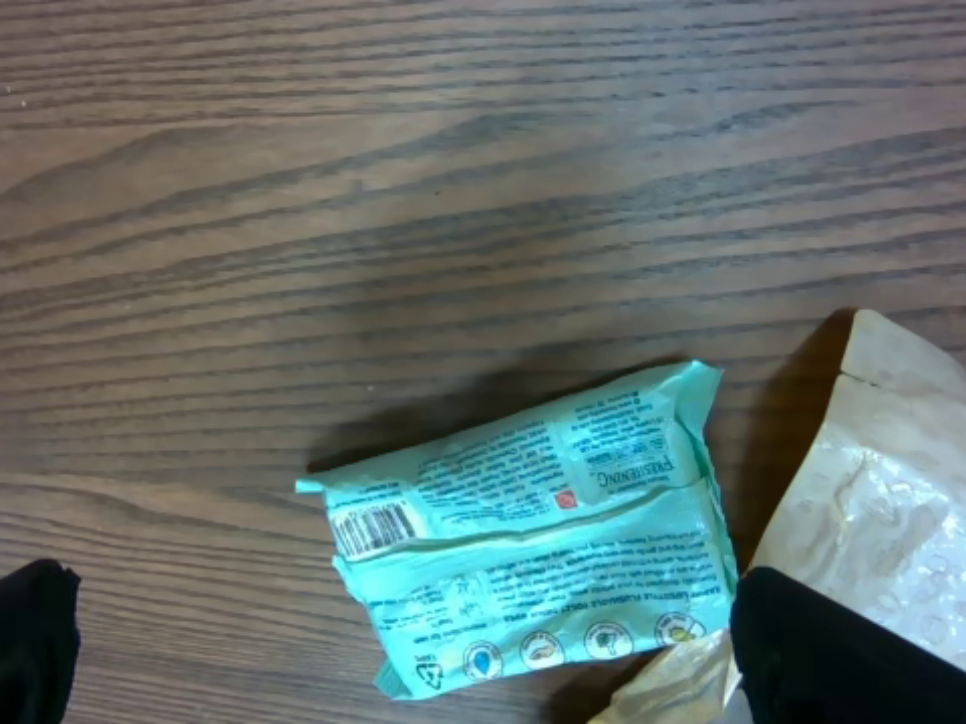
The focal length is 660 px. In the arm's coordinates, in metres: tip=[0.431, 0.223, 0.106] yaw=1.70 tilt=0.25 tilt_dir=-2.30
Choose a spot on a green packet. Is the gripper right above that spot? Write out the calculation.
Green packet: pixel (536, 556)
Spot straight below the gripper: (482, 390)
Gap right in the picture ≈ 0.018 m
Gap up in the picture ≈ -0.041 m
Picture right, in the arm's axes = (cos(yaw), sin(yaw)) = (cos(1.70), sin(1.70)) = (-0.129, 0.992)
Picture up, in the arm's axes = (-sin(yaw), cos(yaw)) = (-0.992, -0.129)
Move = gap right × picture right + gap up × picture up = 0.018 × (-0.129, 0.992) + (-0.041) × (-0.992, -0.129) = (0.038, 0.023) m
Goal = tip + move = (0.431, 0.223) + (0.038, 0.023) = (0.469, 0.246) m
Length of the move = √(0.038² + 0.023²) = 0.044 m
Lined up (within 0.02 m)? 0.044 ≥ 0.02, so no
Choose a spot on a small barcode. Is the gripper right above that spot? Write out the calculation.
Small barcode: pixel (371, 529)
Spot straight below the gripper: (482, 390)
Gap right in the picture ≈ -0.030 m
Gap up in the picture ≈ -0.039 m
Picture right, in the arm's axes = (cos(yaw), sin(yaw)) = (cos(1.70), sin(1.70)) = (-0.129, 0.992)
Picture up, in the arm's axes = (-sin(yaw), cos(yaw)) = (-0.992, -0.129)
Move = gap right × picture right + gap up × picture up = -0.030 × (-0.129, 0.992) + (-0.039) × (-0.992, -0.129) = (0.043, -0.025) m
Goal = tip + move = (0.431, 0.223) + (0.043, -0.025) = (0.474, 0.198) m
Length of the move = √(0.043² + (-0.025)²) = 0.050 m
Lined up (within 0.02 m)? 0.050 ≥ 0.02, so no
